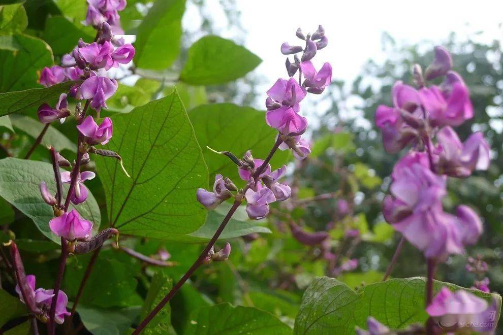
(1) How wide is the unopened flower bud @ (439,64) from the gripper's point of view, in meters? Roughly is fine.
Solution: 0.01m
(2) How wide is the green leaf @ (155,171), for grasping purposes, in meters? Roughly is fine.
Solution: 0.07m
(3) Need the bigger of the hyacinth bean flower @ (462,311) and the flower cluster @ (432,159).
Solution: the flower cluster
